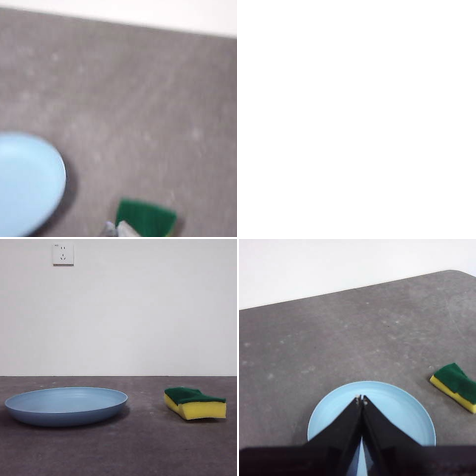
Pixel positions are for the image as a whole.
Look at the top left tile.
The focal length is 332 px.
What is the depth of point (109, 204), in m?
0.429
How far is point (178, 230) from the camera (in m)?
0.396
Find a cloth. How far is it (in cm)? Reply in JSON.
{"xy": [147, 219], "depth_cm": 36.9}
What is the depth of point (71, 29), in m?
0.789
